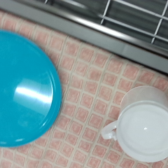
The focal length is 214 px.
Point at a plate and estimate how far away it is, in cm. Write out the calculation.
Pixel: (18, 87)
Endpoints: (25, 39), (25, 143)
Apparent size = 143 - 39 = 104 px
Physical size ≈ 15.3 cm
Distance = focal length × physical size / apparent size = 214 × 15.3 / 104 = 31.5 cm
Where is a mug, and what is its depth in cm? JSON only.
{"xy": [150, 131], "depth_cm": 23.3}
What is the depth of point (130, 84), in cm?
29.8
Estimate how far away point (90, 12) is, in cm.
32.0
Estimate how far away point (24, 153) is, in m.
0.337
